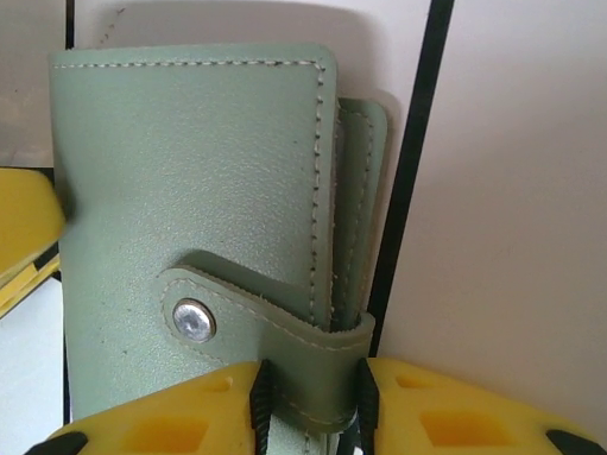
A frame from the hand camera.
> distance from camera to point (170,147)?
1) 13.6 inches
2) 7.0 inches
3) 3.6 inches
3) 3.6 inches
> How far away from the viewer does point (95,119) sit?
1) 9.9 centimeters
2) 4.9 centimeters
1) 9.9 centimeters
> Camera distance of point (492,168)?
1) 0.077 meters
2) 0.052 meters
1) 0.077 meters
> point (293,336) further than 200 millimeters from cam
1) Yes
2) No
2) No
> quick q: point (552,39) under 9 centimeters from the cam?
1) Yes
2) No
1) Yes
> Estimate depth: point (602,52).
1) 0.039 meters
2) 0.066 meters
2) 0.066 meters
